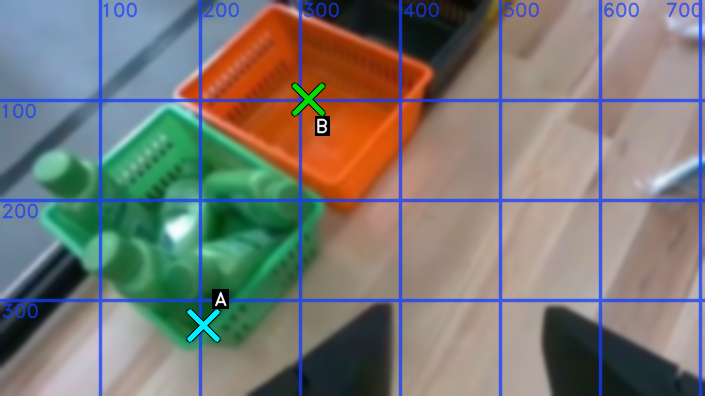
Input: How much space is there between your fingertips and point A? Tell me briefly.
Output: That's about 230 mm.
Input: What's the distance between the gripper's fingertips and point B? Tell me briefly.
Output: Roughly 346 mm.
